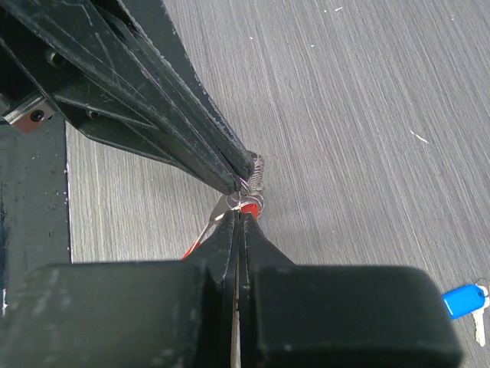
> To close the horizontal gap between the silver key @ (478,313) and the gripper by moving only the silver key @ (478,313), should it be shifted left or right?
left
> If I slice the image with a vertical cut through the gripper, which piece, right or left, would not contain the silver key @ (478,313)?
left
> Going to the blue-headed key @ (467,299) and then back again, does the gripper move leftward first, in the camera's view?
no
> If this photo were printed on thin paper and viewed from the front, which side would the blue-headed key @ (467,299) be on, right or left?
right
